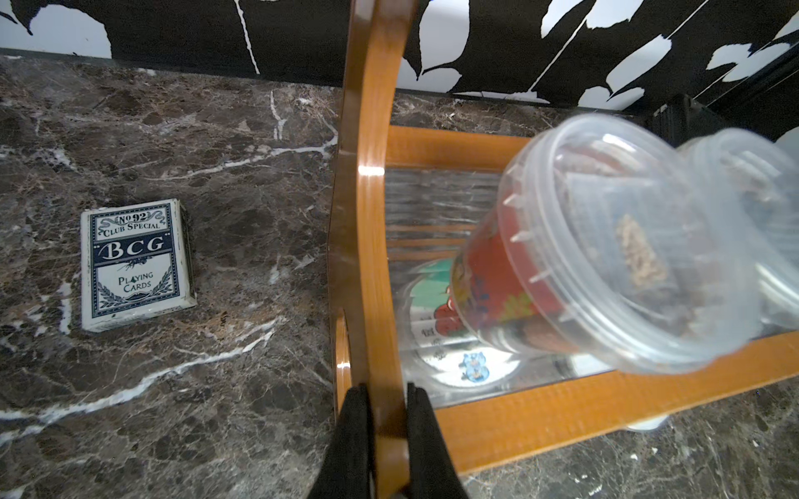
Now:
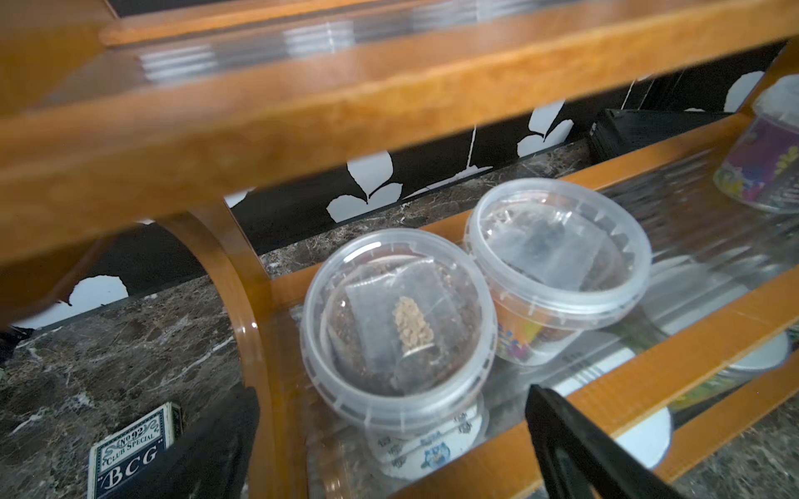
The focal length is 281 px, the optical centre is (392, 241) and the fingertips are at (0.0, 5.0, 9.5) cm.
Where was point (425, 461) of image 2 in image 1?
[463, 363]
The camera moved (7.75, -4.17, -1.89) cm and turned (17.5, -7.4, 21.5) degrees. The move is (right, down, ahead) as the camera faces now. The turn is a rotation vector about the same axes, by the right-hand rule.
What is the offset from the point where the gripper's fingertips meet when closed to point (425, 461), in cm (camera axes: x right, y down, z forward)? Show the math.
Same point in image 1: (463, 363)
Lens distortion: small
With the camera's turn undone = (463, 363) rotated by (-17.5, 7.4, -21.5) degrees = (591, 439)
Parallax in x = 591 − 425 = 166 px
Pixels from centre = 591 − 392 = 199 px
Depth = (focal length × move right − pixels from centre × move ahead) ÷ parallax = (281 × 7.75 − 199 × (-1.89)) ÷ 166 = (2177.75 − (-376.11)) ÷ 166 = 2553.86 ÷ 166 = 15.4 cm
Right of the camera ≈ 1.8 cm
Down from the camera ≈ 11.3 cm
Offset = (right, down, depth) − fingertips = (1.8, 11.3, 15.4) − (0.0, 5.0, 9.5) = (1.8, 6.3, 5.9) cm
Between the fingers? no
